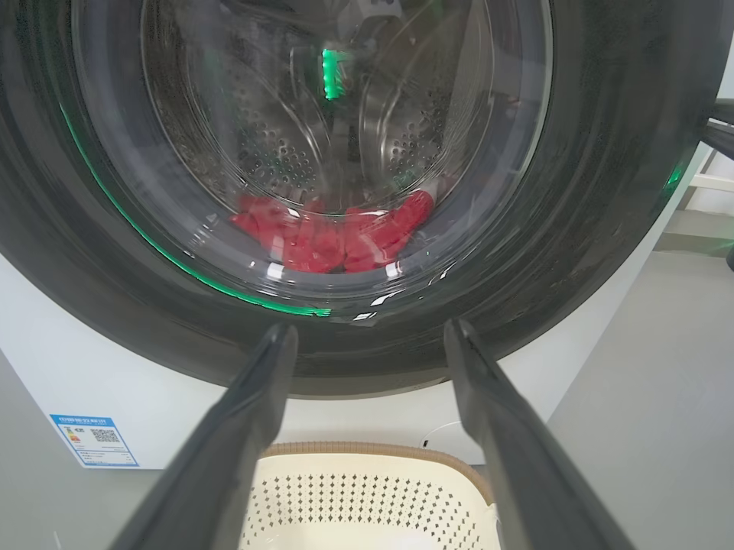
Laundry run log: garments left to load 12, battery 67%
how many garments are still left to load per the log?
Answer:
12 garments
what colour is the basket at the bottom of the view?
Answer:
Cream, with a tan rim
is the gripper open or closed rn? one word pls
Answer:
Open
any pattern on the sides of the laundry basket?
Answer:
It's covered in rows of small holes.
Length of the straight line joining the red clothes at 322,237 and the spot at pixel 650,517?
Answer:
612 millimeters
